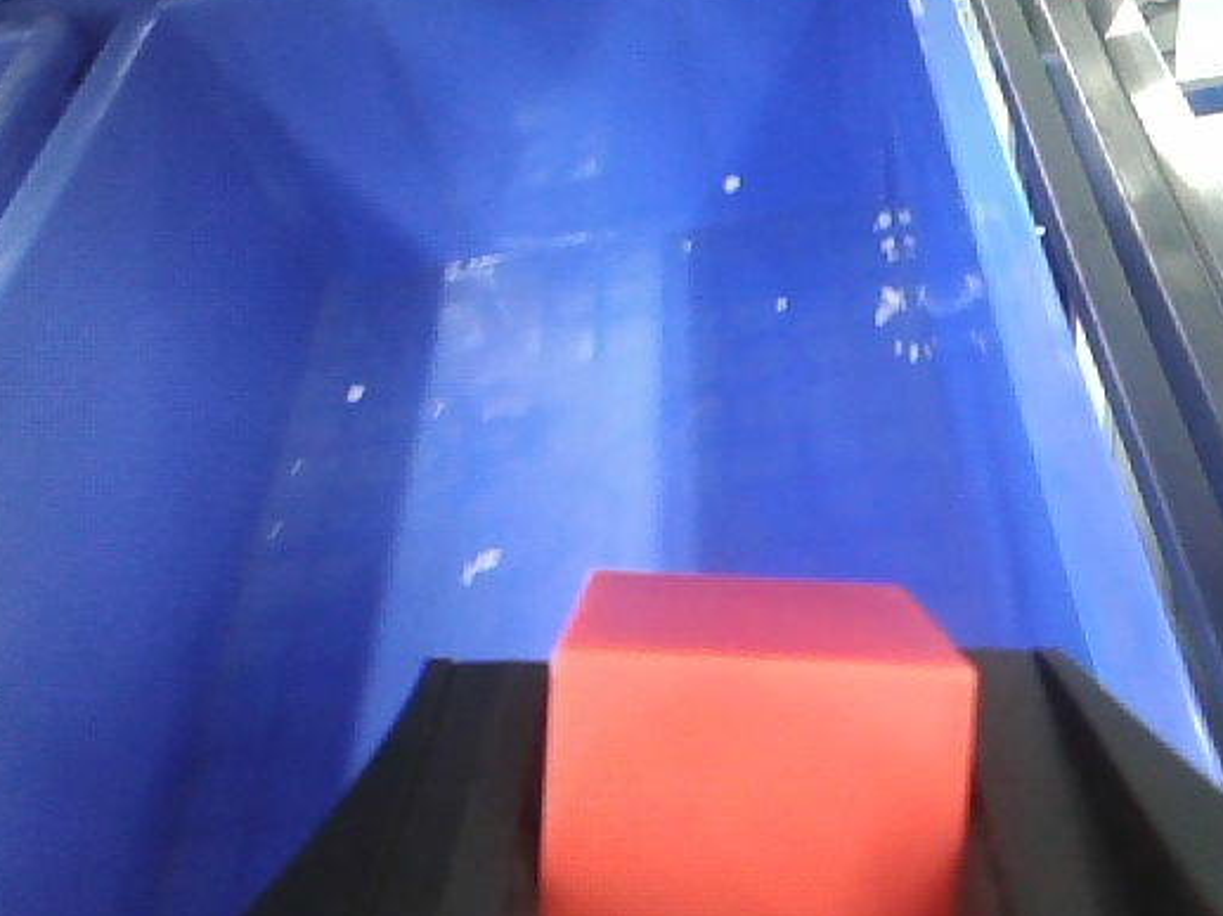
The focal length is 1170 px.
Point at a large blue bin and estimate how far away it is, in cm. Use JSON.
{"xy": [426, 289], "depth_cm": 63.2}
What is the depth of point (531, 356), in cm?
58.5
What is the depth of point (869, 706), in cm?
9.0
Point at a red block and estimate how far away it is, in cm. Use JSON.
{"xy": [758, 739], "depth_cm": 9.1}
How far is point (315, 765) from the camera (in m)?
0.453
